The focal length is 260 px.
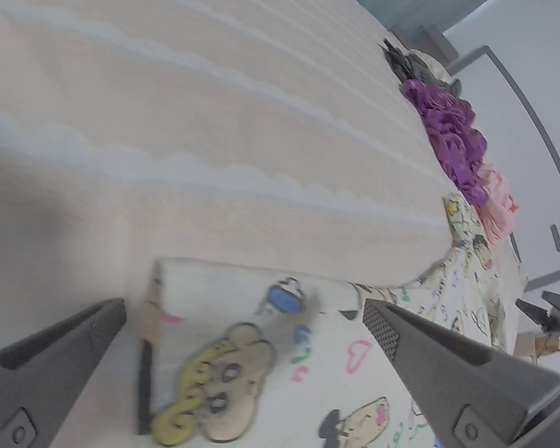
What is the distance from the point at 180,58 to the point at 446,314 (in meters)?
0.322

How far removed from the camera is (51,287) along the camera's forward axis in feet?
0.206

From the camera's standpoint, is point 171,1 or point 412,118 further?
point 412,118

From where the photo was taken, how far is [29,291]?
0.188ft

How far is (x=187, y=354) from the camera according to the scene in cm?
8.5

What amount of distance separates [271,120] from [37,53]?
14.0 centimetres

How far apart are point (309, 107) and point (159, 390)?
20.4cm

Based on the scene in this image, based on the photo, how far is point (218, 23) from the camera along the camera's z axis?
0.524 feet

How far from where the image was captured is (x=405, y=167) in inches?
11.77

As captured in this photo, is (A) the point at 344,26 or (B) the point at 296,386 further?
(A) the point at 344,26

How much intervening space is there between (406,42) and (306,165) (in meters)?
1.846

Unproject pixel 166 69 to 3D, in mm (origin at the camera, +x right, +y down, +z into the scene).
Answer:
(-61, -84, 115)

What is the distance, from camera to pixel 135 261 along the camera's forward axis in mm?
84

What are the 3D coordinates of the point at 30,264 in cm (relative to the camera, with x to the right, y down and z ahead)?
(-7.8, 1.7, 5.9)

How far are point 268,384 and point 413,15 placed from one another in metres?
2.070

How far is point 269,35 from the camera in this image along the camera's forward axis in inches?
7.95

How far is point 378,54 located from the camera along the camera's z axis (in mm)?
504

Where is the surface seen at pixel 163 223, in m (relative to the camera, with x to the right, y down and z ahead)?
(-0.046, 0.001, 0.094)

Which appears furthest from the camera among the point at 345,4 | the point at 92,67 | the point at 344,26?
the point at 345,4

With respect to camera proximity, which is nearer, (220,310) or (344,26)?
(220,310)

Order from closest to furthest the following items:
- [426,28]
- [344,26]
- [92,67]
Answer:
[92,67], [344,26], [426,28]

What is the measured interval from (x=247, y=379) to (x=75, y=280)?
74 millimetres

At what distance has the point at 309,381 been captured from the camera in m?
0.115
